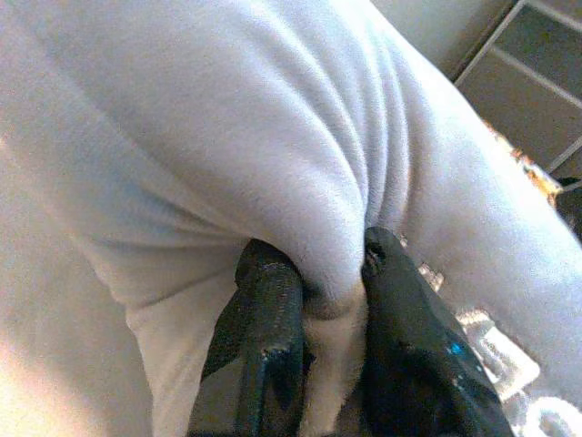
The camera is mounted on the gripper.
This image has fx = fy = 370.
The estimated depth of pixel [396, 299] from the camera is 0.068 metres.
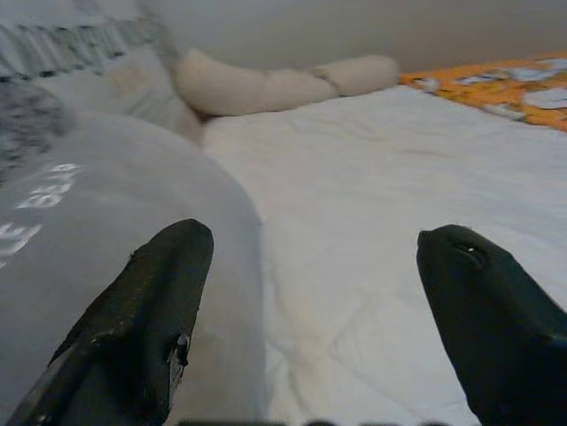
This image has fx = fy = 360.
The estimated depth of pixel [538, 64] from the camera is 1.139 metres.
